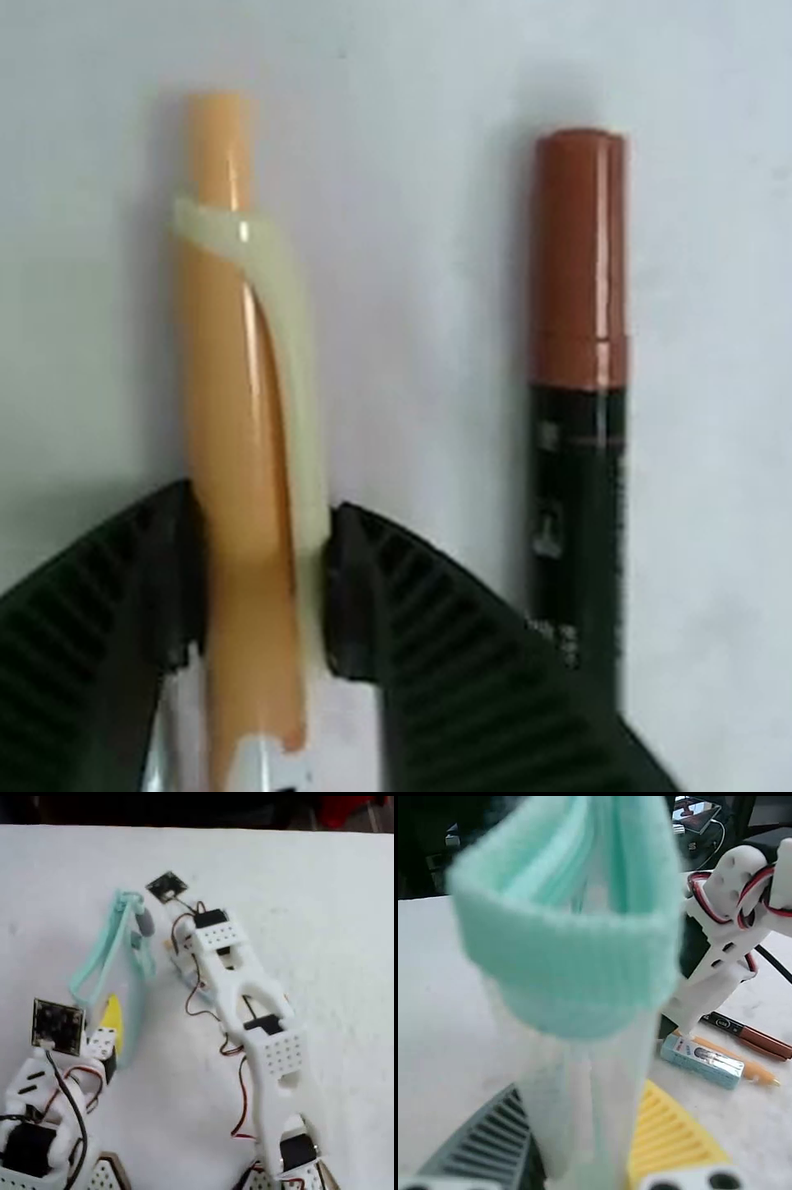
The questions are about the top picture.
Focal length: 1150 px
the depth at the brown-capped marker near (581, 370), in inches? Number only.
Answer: 5.6
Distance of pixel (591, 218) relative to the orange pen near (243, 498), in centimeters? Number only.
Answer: 5.3
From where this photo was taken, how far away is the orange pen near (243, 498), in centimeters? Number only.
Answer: 12.8
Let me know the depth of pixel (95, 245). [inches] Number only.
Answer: 5.4
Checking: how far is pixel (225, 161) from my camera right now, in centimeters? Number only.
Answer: 13.3
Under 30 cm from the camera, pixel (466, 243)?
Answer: yes
